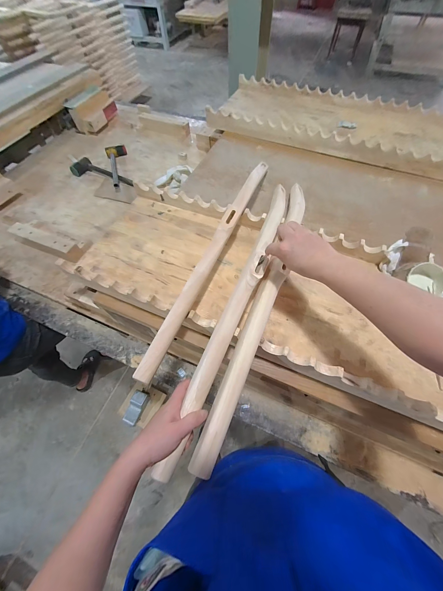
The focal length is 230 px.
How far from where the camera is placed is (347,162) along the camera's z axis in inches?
32.12

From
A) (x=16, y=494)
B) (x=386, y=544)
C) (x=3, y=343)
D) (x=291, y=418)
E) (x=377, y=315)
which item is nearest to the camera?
(x=386, y=544)

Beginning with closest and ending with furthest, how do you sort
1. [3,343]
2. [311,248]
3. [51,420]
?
[311,248]
[3,343]
[51,420]

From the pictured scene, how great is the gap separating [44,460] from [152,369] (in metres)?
1.257

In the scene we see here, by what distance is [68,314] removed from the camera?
0.738m

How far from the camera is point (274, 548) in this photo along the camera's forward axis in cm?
18.5

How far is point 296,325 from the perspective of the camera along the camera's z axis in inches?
19.67

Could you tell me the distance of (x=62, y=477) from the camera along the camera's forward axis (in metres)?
1.114

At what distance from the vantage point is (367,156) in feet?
2.535

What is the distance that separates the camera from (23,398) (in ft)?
4.267

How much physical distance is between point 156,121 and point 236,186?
0.814 metres

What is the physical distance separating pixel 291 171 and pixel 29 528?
190.4 cm

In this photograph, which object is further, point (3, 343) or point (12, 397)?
point (12, 397)

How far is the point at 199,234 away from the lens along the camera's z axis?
2.078ft

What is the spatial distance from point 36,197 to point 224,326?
3.756ft

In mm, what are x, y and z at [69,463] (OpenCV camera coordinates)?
(-768, 848, 1143)

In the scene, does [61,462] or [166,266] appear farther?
[61,462]

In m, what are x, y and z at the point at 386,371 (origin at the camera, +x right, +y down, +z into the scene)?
(0.325, 0.151, 0.442)

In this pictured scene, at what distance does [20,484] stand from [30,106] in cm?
181.0

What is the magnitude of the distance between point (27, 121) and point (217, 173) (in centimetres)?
109.7

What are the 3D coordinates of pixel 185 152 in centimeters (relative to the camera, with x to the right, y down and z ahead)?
(-17.5, -70.6, 111.2)

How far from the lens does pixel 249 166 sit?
802 millimetres

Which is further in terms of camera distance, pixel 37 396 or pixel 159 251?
pixel 37 396
